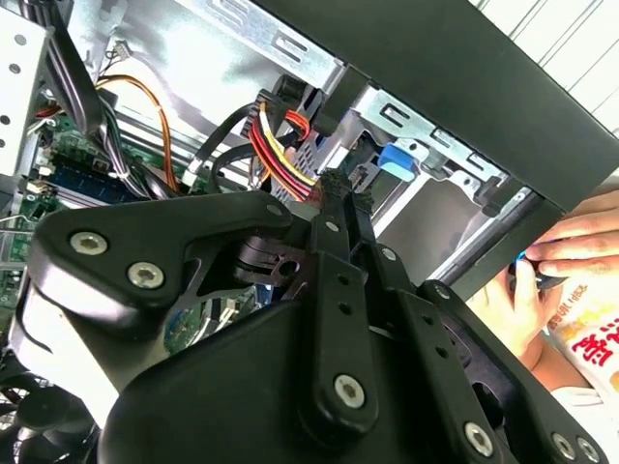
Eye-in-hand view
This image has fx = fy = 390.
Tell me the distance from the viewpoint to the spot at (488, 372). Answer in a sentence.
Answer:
The camera is 9.8 cm from the spot at (488, 372).
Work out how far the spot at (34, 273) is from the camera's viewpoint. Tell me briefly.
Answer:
Approximately 6.7 cm.
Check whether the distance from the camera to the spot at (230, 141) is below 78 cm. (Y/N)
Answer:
Y.
